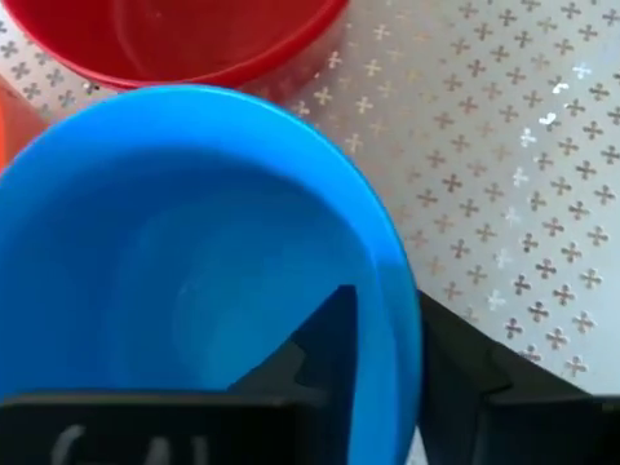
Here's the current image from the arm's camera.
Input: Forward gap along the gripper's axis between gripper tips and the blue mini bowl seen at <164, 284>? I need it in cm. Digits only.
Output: 2.0
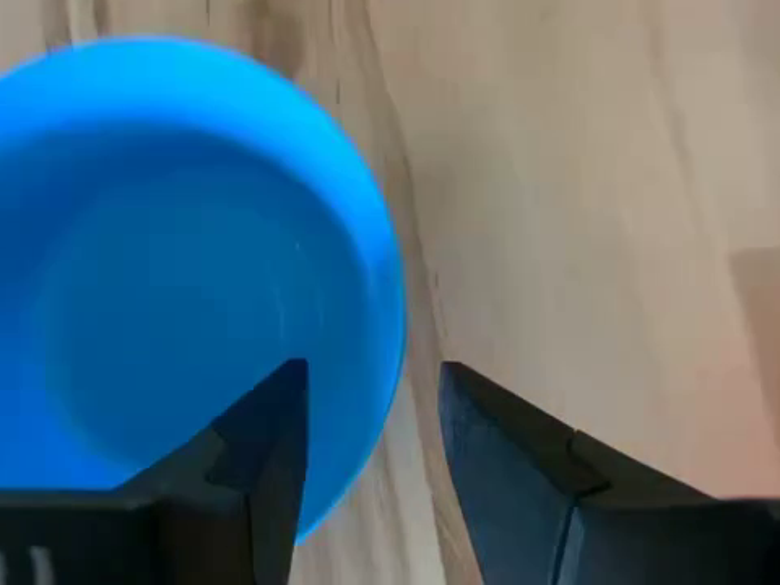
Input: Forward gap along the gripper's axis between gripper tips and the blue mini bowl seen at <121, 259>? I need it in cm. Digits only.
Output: 4.2
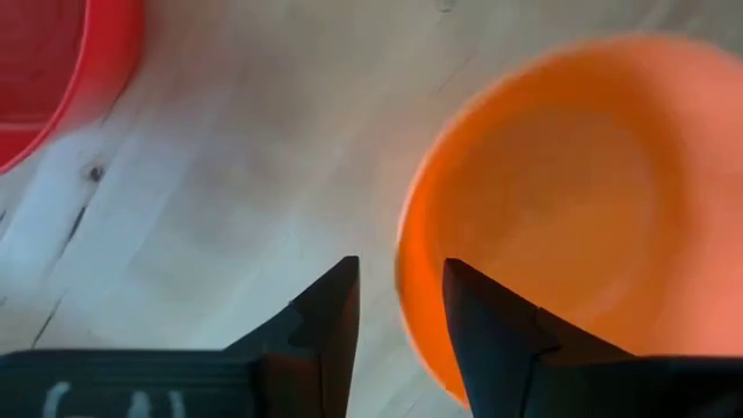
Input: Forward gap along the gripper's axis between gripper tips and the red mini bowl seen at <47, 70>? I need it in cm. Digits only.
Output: 4.0
